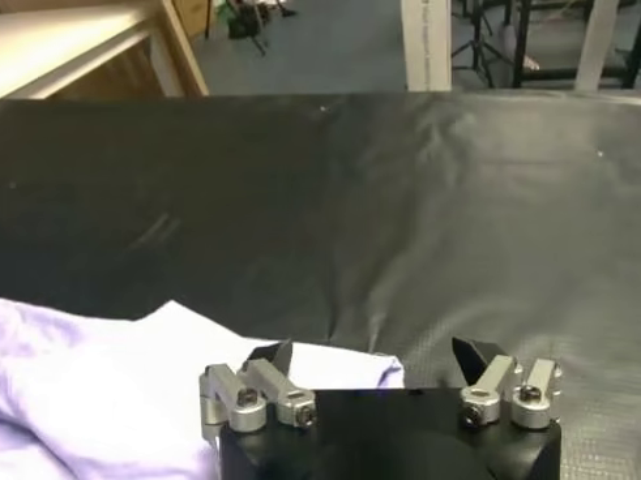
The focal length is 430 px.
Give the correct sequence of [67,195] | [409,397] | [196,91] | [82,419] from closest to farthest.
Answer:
[409,397]
[82,419]
[67,195]
[196,91]

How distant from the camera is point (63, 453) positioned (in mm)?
220

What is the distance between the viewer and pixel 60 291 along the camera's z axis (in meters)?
0.353

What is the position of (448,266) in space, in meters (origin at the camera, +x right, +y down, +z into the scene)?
(0.089, 0.019, 0.292)

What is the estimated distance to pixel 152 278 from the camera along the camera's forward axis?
1.124 feet

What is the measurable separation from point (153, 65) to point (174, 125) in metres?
0.819

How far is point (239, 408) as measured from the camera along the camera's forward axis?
15.0 cm

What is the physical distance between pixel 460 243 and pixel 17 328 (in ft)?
1.008

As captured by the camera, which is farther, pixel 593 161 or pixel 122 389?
pixel 593 161

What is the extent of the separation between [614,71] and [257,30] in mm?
2582

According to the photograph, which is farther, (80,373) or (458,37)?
(458,37)

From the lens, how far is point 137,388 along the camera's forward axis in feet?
0.827

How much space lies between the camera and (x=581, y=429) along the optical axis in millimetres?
197

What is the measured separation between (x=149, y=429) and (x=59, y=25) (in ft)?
4.132

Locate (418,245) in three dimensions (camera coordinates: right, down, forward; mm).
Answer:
(73, 4, 313)

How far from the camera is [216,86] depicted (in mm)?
2866

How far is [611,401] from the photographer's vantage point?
204mm
